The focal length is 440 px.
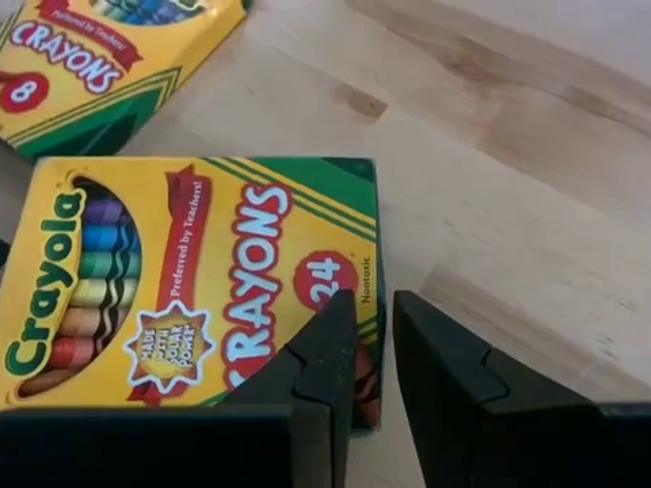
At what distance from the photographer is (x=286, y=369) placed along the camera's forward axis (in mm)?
67

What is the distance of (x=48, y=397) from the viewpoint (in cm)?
9.1

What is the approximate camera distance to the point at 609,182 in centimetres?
13.1

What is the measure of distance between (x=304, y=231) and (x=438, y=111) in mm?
68

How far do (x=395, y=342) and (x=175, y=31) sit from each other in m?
0.123

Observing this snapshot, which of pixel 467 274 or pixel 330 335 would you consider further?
pixel 467 274

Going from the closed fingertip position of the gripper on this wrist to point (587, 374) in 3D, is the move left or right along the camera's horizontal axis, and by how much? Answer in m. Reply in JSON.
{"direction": "right", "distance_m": 0.055}

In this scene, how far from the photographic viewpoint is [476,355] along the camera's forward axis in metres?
0.071

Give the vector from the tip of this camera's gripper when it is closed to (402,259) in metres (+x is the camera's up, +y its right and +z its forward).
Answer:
(0.014, 0.008, 0.016)

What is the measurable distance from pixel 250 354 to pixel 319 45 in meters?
0.109

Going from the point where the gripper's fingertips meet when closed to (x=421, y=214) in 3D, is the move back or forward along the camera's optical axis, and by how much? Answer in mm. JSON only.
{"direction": "forward", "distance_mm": 21}

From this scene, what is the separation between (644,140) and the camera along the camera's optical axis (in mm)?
136

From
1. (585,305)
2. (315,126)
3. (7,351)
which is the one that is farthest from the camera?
(315,126)

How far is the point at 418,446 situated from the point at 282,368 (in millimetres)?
39

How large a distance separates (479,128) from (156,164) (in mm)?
97

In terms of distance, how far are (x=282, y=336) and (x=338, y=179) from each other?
0.040m

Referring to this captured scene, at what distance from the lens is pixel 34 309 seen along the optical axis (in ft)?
0.317

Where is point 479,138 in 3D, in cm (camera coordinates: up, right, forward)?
(3.3, 4.9, 13.7)

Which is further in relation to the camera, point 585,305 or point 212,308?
point 585,305

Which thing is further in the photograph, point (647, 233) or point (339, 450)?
point (647, 233)

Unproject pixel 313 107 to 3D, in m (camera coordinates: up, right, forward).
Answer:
(0.044, -0.004, 0.143)

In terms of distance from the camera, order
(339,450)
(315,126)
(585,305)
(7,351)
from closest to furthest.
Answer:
(339,450)
(7,351)
(585,305)
(315,126)

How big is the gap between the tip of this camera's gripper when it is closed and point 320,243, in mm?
24

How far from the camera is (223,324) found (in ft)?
0.315

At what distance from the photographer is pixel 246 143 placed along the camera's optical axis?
0.139 m

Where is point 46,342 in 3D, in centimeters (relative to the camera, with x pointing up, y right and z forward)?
(-2.1, -5.9, 9.4)

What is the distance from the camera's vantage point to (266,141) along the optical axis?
139 millimetres
